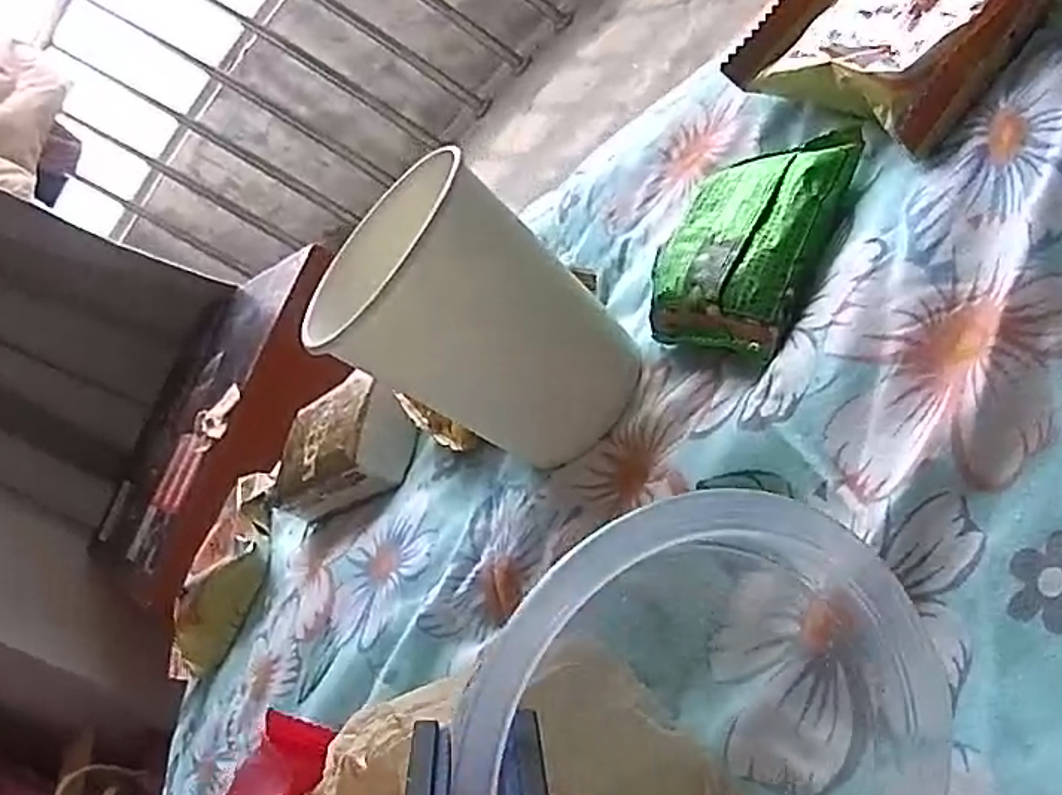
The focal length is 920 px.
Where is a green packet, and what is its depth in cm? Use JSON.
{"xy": [743, 252], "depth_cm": 23.5}
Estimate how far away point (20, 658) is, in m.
1.247
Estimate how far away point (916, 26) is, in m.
0.205
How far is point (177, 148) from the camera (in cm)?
218.5
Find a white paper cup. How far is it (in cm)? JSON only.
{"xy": [446, 298], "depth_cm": 23.9}
